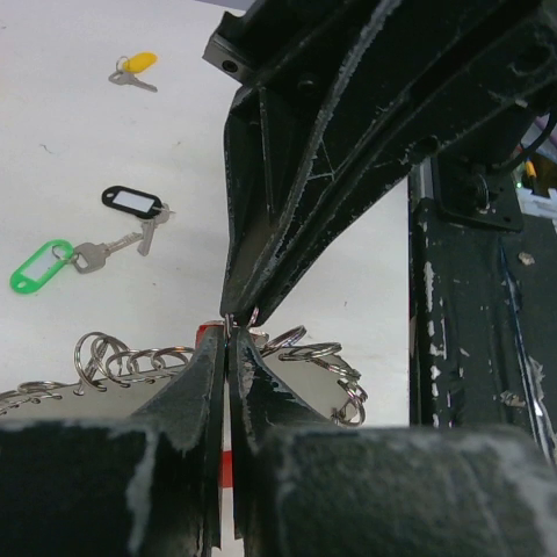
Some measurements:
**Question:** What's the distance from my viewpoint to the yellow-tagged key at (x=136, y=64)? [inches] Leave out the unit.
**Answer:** 18.9

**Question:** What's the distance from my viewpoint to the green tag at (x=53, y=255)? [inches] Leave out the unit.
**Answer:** 12.0

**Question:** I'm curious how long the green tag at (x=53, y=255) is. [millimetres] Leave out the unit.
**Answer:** 48

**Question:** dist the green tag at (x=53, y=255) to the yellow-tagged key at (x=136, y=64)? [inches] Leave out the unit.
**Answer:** 10.9

